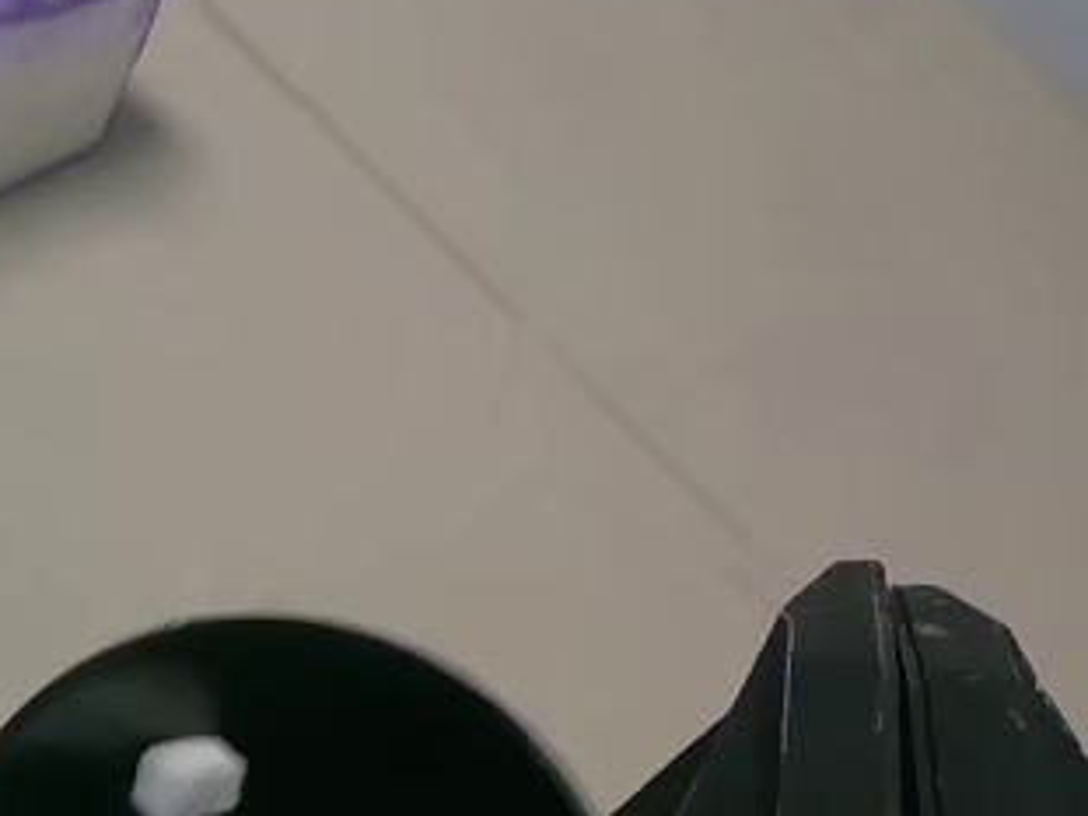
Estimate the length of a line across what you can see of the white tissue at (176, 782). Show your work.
Physical size ~ 1.4 cm
Edges: (134, 782), (243, 782)
Size in pixels = 243 - 134 = 109 px
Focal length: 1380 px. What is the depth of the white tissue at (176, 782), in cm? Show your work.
Distance = focal length * physical size / size in pixels = 1380 * 1.4 / 109 = 17.7 cm
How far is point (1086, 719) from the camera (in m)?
0.508
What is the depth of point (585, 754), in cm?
35.2
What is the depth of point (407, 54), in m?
0.498
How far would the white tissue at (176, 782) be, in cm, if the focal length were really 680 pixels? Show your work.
Distance = focal length * physical size / size in pixels = 680 * 1.4 / 109 = 8.7 cm
